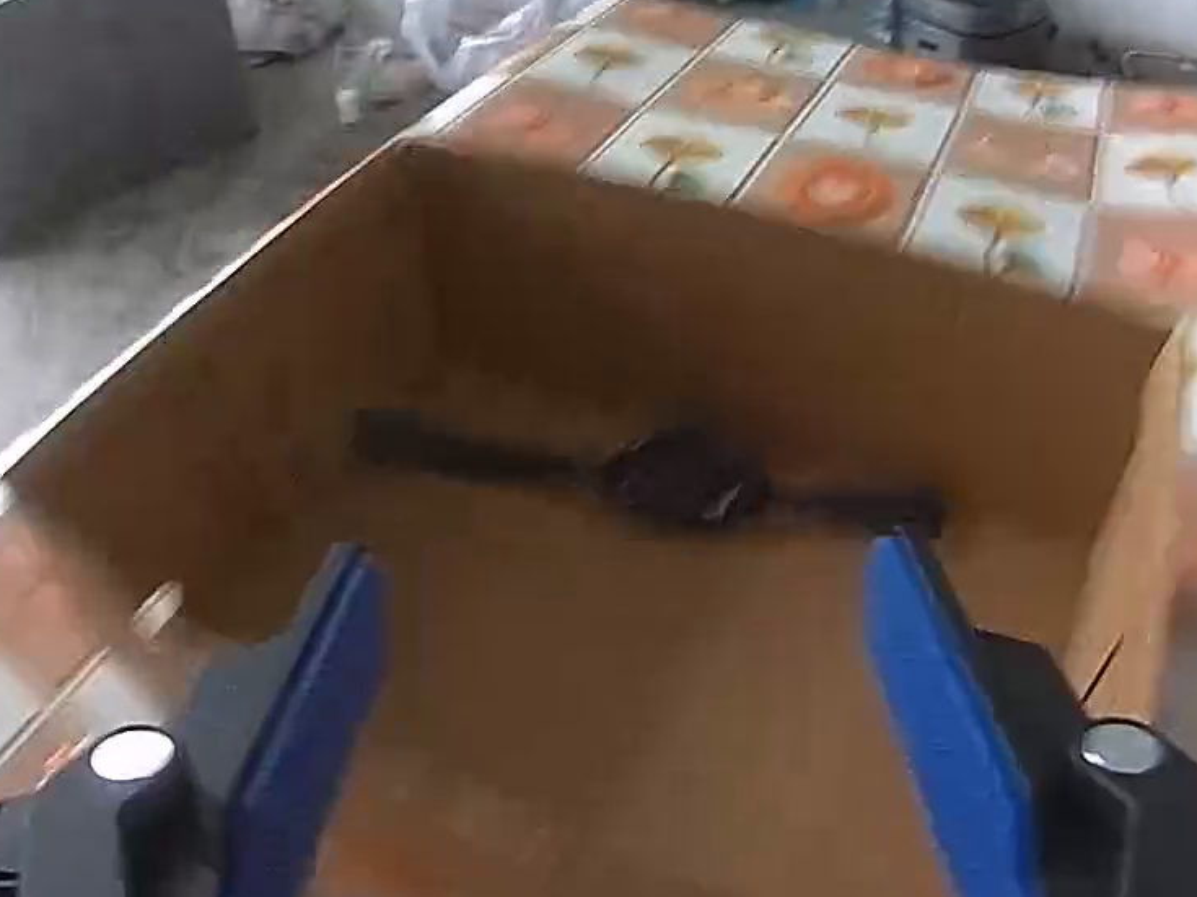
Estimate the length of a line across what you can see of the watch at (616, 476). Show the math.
Physical size ~ 23.4 cm
Edge pixels: (367, 464), (939, 493)
Apparent size = sqrt((939 - 367)**2 + (493 - 464)**2) = 573 px
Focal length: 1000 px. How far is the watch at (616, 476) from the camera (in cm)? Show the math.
Depth = focal length * physical size / apparent size = 1000 * 23.4 / 573 = 40.8 cm
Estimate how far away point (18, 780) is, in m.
0.291
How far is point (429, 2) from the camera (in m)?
1.700
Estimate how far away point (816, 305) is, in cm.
35.3
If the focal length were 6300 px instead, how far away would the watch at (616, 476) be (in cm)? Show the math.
Depth = focal length * physical size / apparent size = 6300 * 23.4 / 573 = 257.3 cm
